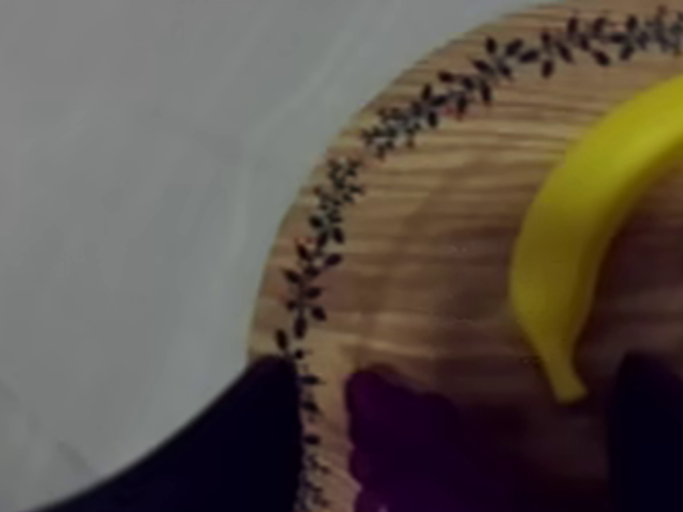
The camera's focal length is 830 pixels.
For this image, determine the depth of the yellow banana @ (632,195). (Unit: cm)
28.2
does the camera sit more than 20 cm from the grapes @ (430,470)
Yes.
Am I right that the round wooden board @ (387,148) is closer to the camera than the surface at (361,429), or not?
No.
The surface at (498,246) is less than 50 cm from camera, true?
Yes.
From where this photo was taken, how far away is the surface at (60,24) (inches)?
18.1
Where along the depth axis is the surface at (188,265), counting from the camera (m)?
0.384
